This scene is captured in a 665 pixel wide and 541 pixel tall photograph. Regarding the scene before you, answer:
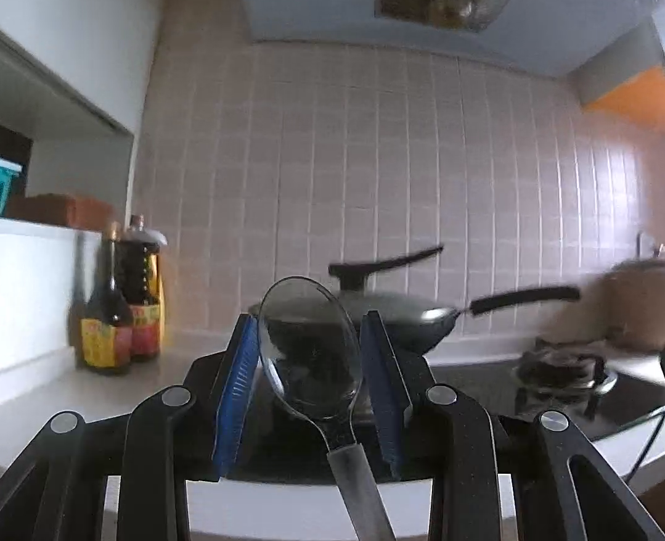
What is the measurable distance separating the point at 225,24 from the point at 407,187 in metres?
0.627

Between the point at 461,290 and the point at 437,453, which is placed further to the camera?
the point at 461,290

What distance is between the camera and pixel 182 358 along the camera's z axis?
73.5 cm

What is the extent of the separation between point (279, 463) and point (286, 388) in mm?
302

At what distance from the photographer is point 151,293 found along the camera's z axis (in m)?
0.691

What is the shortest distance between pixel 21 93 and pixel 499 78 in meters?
1.123

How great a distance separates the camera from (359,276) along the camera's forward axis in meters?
0.569

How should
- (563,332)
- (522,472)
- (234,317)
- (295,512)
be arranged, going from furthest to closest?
(563,332) > (234,317) > (295,512) > (522,472)

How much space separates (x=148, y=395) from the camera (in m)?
0.516

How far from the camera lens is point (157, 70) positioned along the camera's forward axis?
2.588ft

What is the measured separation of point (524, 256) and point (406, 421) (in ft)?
3.064

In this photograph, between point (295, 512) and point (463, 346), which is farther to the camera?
point (463, 346)

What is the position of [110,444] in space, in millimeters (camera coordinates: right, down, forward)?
(-45, 37, 63)

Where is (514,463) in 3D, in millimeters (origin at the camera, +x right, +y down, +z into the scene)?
(38, 41, 66)

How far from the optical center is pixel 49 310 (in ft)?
1.642

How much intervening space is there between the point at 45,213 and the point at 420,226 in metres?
0.810

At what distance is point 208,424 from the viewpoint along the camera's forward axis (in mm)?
73

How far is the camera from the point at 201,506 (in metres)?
0.279

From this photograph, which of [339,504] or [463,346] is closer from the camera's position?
[339,504]

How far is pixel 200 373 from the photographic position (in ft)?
0.299

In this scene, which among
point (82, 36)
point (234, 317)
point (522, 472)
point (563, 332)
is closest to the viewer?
point (522, 472)

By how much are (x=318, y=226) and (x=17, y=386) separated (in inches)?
26.47

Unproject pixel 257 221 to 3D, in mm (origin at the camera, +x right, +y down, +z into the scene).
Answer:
(-165, -108, 825)
